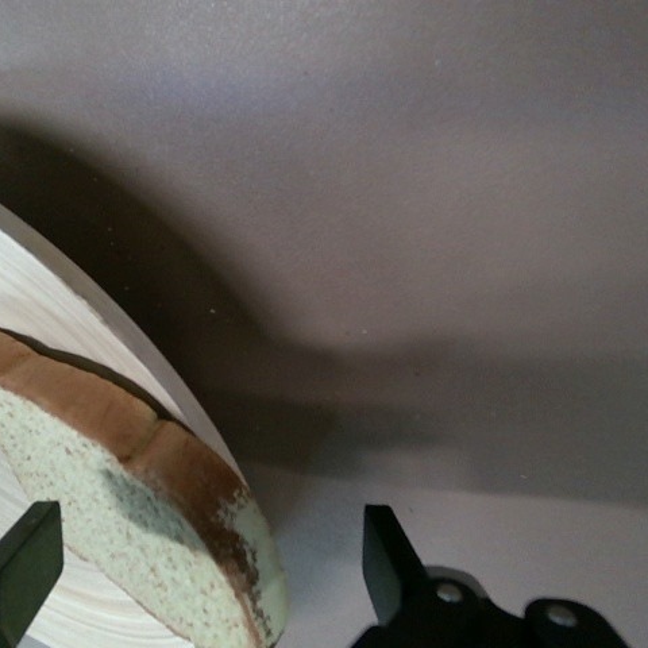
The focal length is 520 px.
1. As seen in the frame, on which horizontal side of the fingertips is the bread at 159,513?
left
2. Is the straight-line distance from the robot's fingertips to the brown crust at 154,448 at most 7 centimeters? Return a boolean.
true
